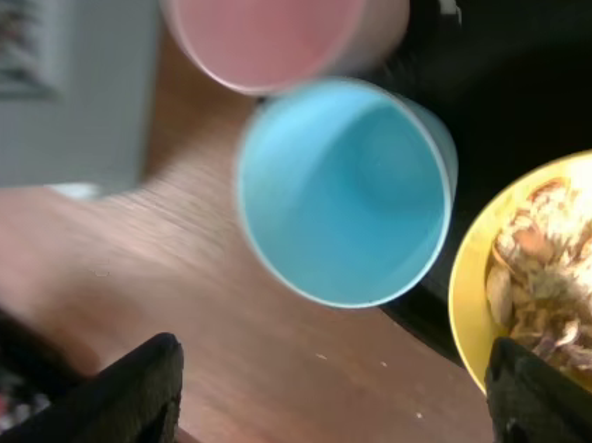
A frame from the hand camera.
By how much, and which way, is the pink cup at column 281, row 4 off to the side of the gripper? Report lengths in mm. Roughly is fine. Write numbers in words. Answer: Left twenty-one millimetres
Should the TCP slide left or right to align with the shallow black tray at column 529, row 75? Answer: Right
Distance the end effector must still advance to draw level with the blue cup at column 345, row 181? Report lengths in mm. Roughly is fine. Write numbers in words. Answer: One hundred twenty-nine millimetres
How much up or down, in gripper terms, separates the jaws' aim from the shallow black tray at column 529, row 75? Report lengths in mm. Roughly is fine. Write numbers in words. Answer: Up thirty-six millimetres
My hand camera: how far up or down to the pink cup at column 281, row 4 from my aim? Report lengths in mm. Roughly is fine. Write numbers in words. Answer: Up sixty-four millimetres
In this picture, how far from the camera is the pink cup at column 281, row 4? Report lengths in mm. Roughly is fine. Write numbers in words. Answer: One hundred eighty-four millimetres
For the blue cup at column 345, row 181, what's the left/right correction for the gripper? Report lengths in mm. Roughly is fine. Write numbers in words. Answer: Right six millimetres
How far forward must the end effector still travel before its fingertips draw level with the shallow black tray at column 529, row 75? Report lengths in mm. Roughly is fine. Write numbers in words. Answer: One hundred twenty-nine millimetres
